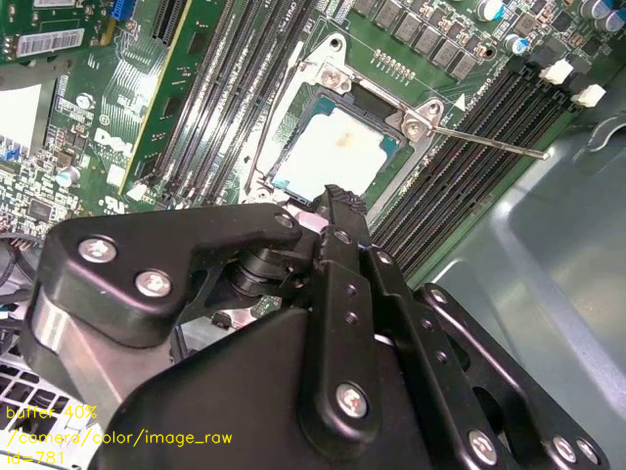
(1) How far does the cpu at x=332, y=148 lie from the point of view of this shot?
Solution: Estimated at 19.1cm.
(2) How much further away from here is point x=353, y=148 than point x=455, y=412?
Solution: It's 12.1cm deeper.
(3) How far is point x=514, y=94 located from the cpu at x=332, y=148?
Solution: About 8.8cm, straight-line.
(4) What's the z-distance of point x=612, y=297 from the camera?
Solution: The depth is 14.1cm.
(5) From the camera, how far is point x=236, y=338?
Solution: Maybe 7.2cm.
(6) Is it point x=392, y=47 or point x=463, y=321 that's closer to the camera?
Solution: I'd say point x=463, y=321.
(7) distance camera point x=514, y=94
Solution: About 17.9cm from the camera.
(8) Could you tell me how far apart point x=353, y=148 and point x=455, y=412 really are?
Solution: The distance is about 14.2cm.
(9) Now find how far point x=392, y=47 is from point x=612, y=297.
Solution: 13.4cm or so.
